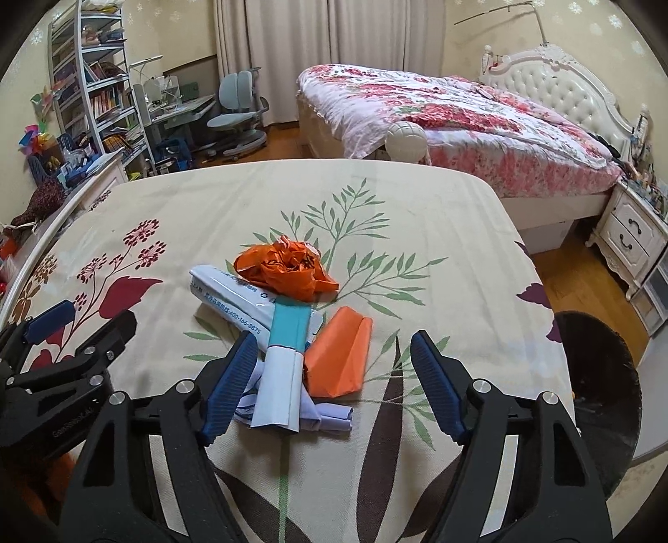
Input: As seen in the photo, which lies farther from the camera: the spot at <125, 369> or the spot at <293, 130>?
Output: the spot at <293, 130>
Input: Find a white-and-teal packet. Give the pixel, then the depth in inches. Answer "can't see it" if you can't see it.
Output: <281, 376>, 4.5 inches
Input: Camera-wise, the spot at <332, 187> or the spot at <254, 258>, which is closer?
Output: the spot at <254, 258>
